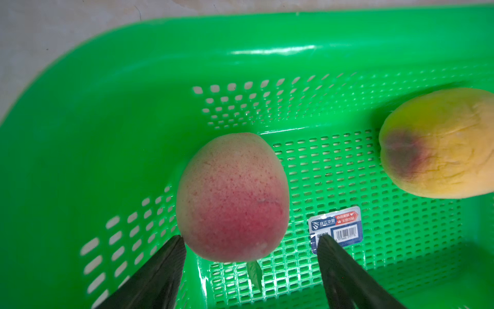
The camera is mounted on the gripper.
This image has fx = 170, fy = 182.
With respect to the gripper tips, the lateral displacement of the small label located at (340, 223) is 0.09 meters to the right.
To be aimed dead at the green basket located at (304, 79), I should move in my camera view up.
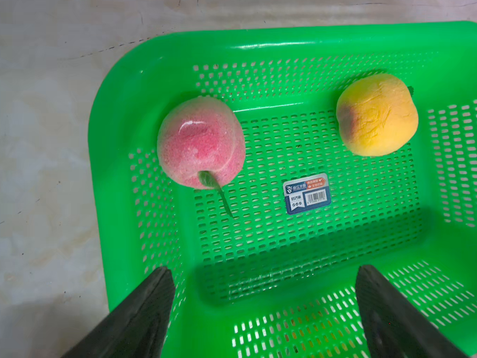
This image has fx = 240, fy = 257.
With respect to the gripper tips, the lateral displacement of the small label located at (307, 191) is 0.05 meters to the right.
